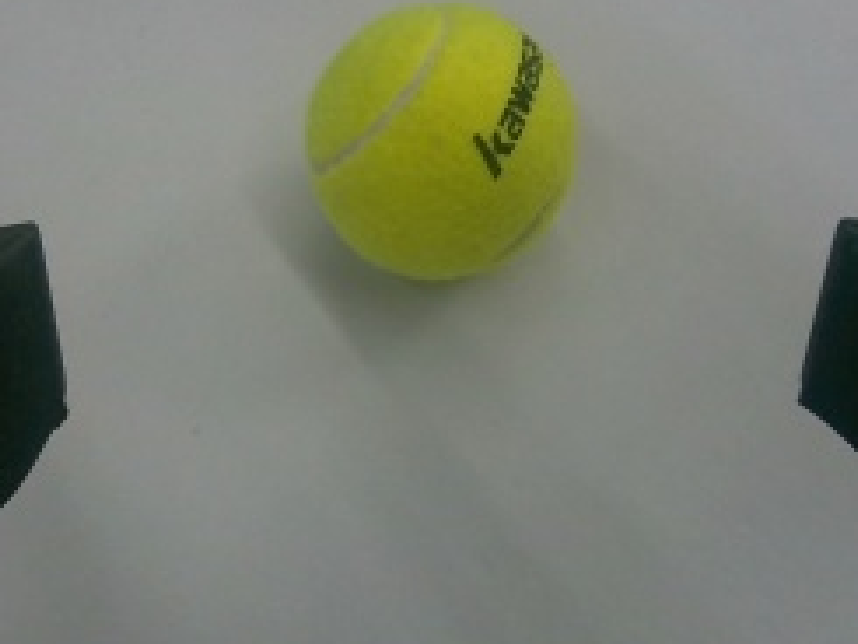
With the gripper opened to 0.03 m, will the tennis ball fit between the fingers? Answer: no
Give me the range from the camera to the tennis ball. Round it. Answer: 0.16 m
